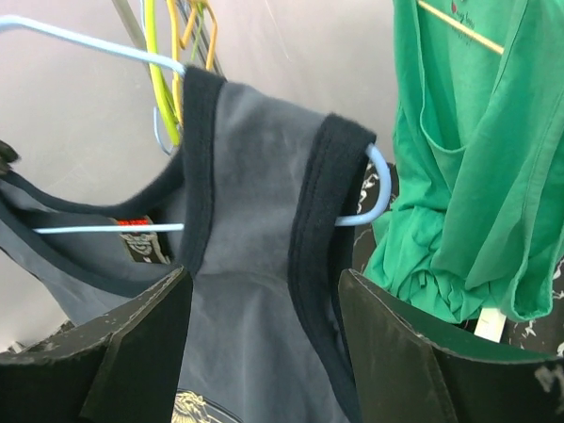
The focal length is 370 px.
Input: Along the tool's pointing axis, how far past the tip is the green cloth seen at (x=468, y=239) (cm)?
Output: 16.4 centimetres.
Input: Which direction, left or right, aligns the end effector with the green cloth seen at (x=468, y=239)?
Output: Right.
